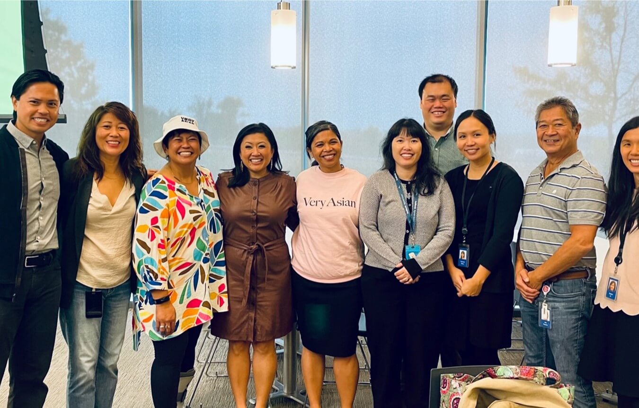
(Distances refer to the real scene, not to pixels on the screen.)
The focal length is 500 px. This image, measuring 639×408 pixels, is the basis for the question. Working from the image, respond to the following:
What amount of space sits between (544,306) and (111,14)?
4.57 meters

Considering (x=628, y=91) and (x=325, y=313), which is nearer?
(x=325, y=313)

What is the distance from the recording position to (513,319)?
4.63 m

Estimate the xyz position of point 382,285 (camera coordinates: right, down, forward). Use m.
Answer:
(0.30, 0.39, 2.36)

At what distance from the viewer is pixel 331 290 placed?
2.45 m

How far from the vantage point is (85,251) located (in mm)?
2080

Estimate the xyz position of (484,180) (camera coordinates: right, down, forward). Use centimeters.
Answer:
(76, -11, 229)

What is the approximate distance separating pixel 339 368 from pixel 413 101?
3.19 m

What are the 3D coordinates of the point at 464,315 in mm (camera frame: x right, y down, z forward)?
(681, 526, 2340)

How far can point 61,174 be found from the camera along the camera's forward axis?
6.91 feet

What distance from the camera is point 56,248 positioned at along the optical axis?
6.68 ft

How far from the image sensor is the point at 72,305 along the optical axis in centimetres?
209

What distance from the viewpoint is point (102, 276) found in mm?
2088

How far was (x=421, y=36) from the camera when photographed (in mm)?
4918

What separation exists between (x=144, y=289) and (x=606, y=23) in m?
4.70

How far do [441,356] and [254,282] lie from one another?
1008 millimetres

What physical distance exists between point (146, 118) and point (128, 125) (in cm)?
294

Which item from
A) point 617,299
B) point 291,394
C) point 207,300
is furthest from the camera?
point 291,394

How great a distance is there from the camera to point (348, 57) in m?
4.93

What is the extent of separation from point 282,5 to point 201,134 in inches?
68.6

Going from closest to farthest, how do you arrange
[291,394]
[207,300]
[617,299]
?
[617,299]
[207,300]
[291,394]

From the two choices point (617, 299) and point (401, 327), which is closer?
point (617, 299)
